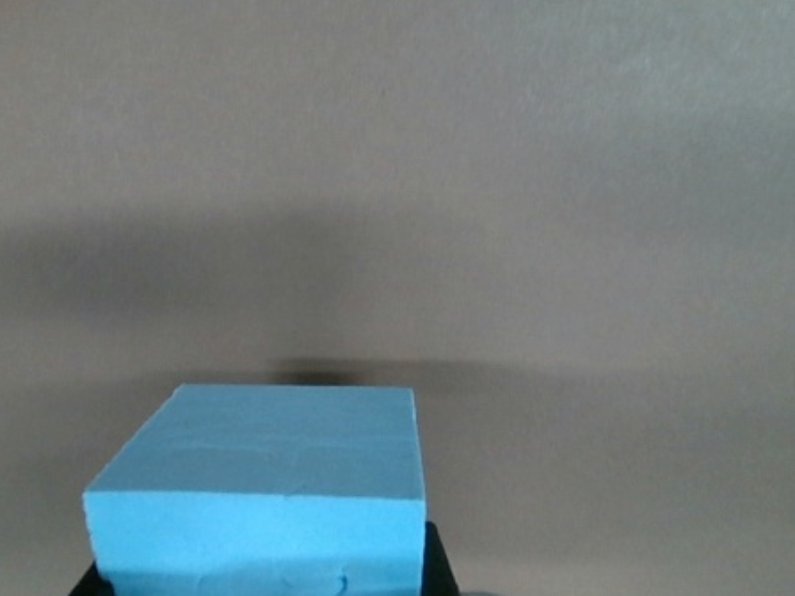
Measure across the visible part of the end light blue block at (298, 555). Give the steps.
Physical size ≈ 6.0 cm
Edges: (95, 555), (422, 555)
Size in the image = 422 - 95 = 327 px
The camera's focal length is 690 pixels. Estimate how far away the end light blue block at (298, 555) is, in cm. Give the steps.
Distance = focal length · physical size / size in the image = 690 · 6.0 / 327 = 12.7 cm
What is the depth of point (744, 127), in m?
0.18
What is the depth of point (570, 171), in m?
0.18
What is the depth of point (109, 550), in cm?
12.6
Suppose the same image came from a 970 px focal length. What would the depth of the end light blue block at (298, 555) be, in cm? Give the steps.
Distance = focal length · physical size / size in the image = 970 · 6.0 / 327 = 17.8 cm
